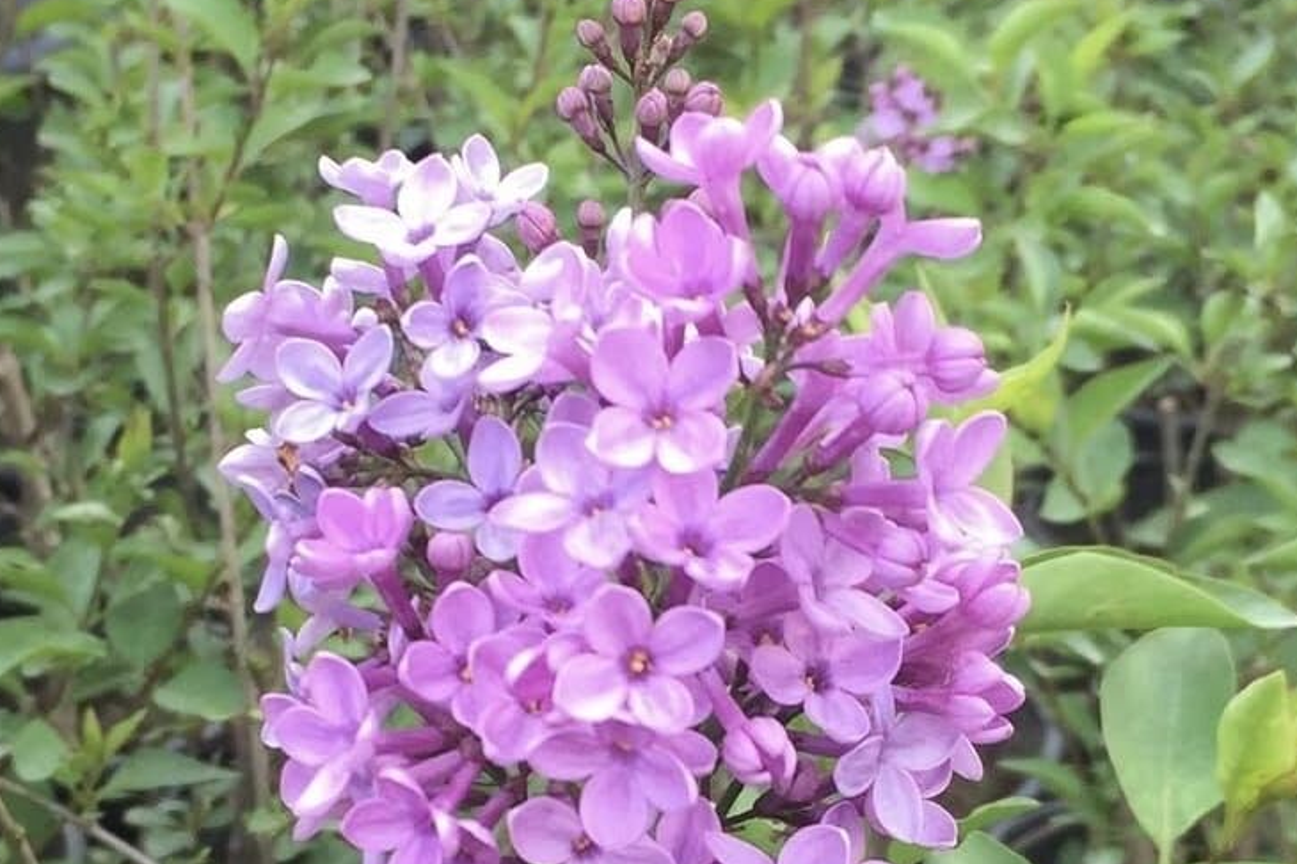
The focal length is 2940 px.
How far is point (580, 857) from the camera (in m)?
0.35
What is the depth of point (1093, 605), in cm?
42.4
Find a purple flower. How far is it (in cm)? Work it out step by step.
Position in the image: (624, 772)
Edges: (535, 765), (709, 772)
Size in the image = sqrt((709 - 535)**2 + (772 - 765)**2) = 174 px
True size ~ 2.0 cm
Depth = focal length * true size / size in the image = 2940 * 2.0 / 174 = 33.8 cm
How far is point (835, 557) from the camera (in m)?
0.35
